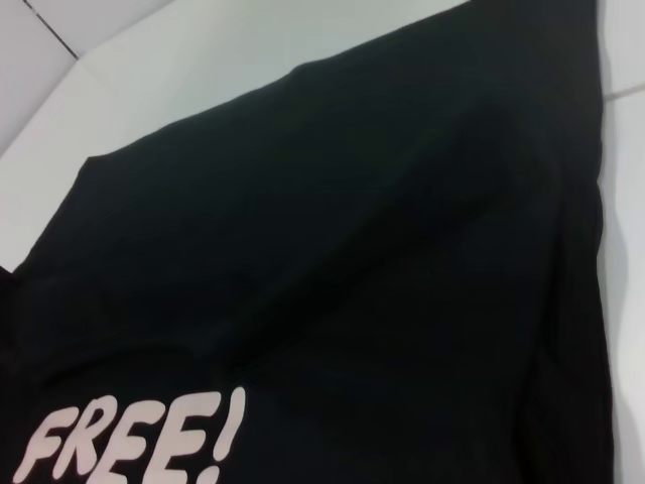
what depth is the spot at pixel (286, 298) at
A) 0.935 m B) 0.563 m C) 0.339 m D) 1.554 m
C)
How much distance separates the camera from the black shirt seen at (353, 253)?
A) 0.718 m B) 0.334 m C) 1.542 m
B)
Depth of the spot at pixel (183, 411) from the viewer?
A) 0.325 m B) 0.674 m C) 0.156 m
A)
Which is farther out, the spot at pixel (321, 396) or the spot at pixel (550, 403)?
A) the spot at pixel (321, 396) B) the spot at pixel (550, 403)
A)
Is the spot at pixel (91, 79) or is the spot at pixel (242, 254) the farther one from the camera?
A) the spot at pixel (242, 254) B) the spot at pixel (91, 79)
B)
